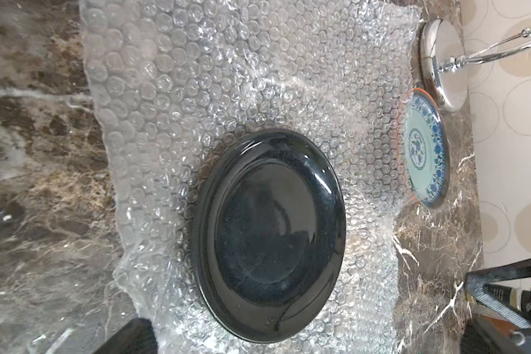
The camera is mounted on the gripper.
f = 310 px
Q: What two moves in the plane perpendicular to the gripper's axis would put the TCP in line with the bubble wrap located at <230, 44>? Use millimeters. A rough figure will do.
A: left 58 mm, up 53 mm
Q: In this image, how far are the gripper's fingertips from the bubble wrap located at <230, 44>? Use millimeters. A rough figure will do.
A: 209 mm
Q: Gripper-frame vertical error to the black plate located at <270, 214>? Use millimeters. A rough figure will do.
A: down 65 mm
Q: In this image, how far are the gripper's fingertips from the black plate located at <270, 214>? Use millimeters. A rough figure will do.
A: 163 mm
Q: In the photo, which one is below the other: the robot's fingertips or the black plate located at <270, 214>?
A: the robot's fingertips
